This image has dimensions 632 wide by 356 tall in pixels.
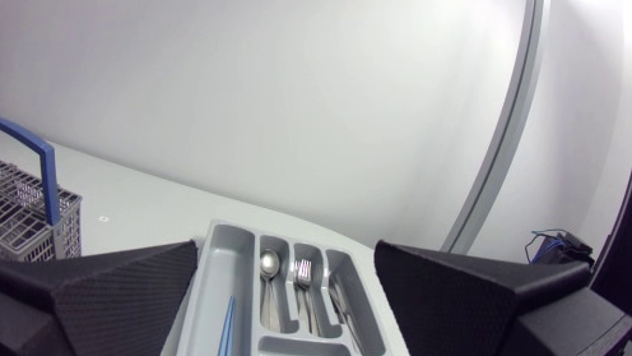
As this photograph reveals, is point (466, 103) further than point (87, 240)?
Yes

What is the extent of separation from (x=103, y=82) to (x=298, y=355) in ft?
2.551

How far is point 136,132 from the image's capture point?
65.7 cm

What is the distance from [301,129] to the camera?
0.737 m

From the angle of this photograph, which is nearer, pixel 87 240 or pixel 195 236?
pixel 87 240

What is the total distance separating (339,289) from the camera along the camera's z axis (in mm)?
529

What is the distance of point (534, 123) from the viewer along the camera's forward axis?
0.846 metres

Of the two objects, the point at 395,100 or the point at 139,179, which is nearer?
the point at 139,179

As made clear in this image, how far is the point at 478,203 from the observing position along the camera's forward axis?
62.5 centimetres

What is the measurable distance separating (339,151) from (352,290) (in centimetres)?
38.8

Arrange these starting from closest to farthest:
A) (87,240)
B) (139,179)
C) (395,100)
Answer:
(87,240)
(139,179)
(395,100)

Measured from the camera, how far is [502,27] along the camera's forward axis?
723 mm

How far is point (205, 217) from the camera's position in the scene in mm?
608

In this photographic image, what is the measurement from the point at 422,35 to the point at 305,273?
26.76 inches

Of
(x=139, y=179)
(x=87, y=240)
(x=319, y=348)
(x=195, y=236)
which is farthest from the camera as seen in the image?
(x=139, y=179)

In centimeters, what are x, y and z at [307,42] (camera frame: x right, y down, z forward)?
(-1.5, -33.4, 66.3)

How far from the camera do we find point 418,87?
75.0 cm

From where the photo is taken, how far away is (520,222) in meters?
0.987

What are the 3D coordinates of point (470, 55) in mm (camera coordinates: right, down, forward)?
(482, -368, 741)

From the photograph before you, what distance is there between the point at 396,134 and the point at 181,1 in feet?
2.215

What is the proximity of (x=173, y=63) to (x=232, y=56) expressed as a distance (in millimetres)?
152

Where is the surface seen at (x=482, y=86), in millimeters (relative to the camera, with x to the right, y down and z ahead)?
(535, -285, 781)

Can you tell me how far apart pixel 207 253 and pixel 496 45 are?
3.256 feet
